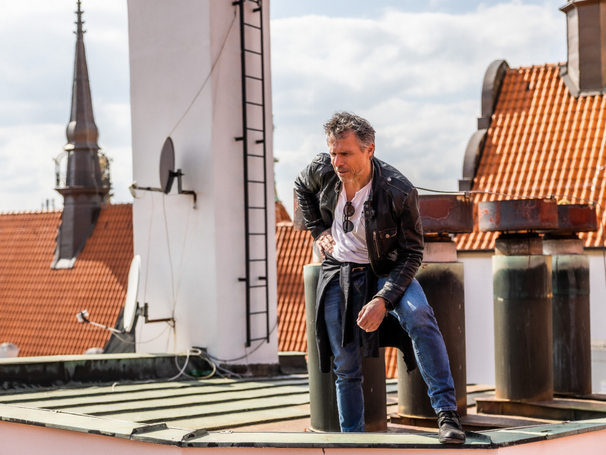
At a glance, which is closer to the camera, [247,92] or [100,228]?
[247,92]

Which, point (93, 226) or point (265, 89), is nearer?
point (265, 89)

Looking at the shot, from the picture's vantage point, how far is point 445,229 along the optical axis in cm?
561

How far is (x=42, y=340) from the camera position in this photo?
26092mm

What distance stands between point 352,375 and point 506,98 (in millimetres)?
17673

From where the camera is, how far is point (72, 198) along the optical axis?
98.9ft

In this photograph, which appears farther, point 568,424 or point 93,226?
point 93,226

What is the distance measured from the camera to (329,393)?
513cm

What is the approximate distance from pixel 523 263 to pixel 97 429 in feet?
11.6

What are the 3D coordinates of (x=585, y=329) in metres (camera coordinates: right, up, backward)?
(2.46, -0.89, -7.25)

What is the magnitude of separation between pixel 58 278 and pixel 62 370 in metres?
21.7

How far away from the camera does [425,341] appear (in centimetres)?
386

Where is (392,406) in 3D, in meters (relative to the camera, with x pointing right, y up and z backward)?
(0.70, -1.41, -6.52)

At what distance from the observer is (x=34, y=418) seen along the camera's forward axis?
4.72 metres

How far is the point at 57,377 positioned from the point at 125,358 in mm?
798

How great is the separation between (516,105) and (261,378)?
43.7 ft

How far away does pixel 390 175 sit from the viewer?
162 inches

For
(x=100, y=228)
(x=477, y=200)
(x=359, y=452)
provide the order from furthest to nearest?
(x=100, y=228) > (x=477, y=200) > (x=359, y=452)

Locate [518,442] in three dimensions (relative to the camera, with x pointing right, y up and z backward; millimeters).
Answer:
(985, -982, -3795)

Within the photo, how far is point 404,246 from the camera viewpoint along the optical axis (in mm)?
4063

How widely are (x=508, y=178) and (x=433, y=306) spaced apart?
13.8 meters

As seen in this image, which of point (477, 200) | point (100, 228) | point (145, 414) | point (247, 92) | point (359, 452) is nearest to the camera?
point (359, 452)

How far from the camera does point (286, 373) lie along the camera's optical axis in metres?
10.00
